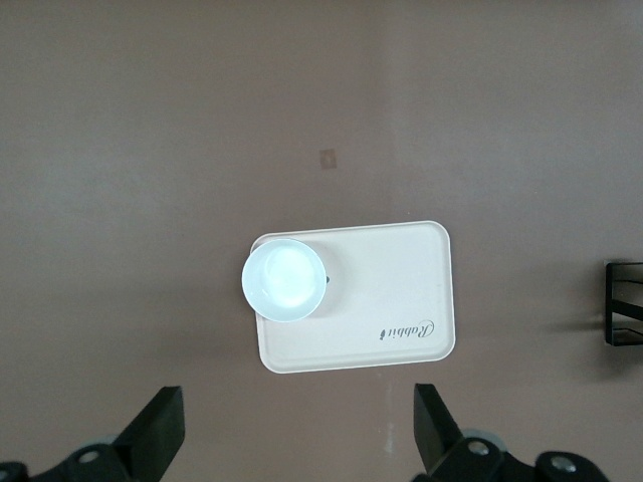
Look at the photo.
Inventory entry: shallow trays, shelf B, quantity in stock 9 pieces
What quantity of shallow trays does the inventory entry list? The entry lists 9 pieces in stock.
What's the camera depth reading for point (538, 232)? Point (538, 232) appears at a camera distance of 60.0 cm.
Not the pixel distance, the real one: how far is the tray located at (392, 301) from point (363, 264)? The real-world distance between the tray located at (392, 301) and point (363, 264) is approximately 7.4 cm.
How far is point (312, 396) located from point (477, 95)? In the real scene, point (312, 396) and point (477, 95) are separated by 52.9 cm, point to point.
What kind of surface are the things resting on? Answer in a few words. A plain, smooth greyish-brown surface
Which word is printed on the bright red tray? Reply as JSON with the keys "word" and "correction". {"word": "Rabbit", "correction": "The tray is white, not bright red."}
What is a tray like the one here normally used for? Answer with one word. Serving
